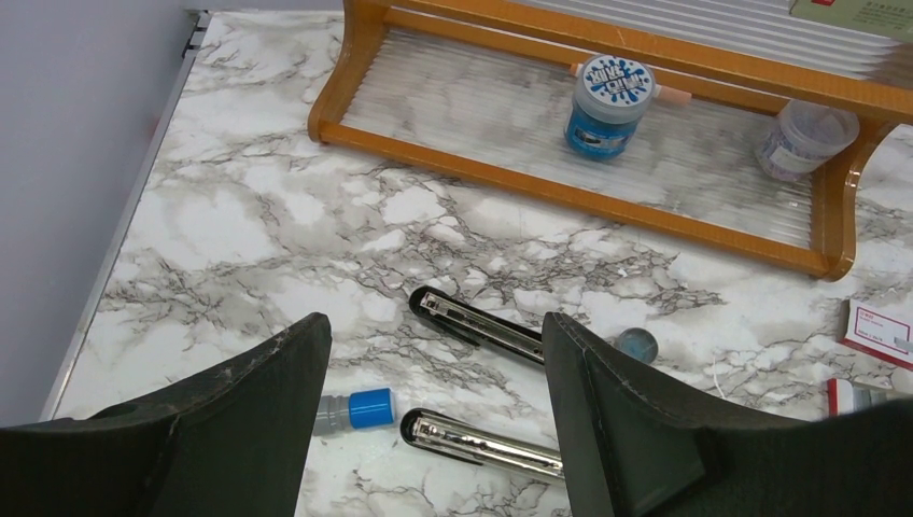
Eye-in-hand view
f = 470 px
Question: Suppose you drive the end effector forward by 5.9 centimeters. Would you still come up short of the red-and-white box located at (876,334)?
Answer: Yes.

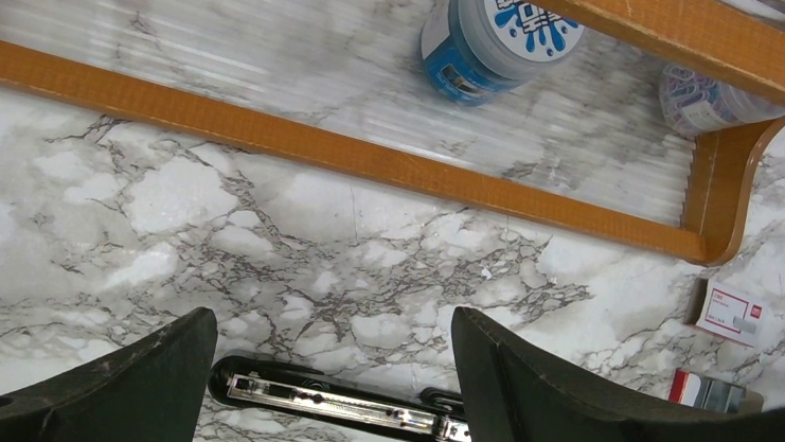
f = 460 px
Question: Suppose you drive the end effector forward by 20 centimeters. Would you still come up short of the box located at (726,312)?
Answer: No.

